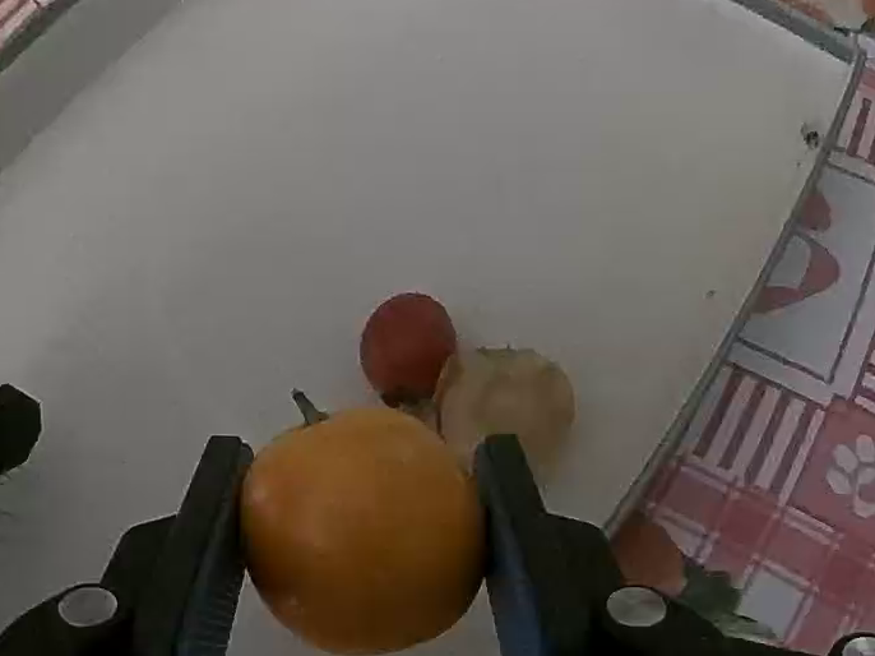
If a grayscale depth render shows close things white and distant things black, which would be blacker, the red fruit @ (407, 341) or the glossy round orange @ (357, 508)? the red fruit
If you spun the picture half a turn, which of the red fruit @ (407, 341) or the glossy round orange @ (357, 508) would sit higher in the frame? the glossy round orange
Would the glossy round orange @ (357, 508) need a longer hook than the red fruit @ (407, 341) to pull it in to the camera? no
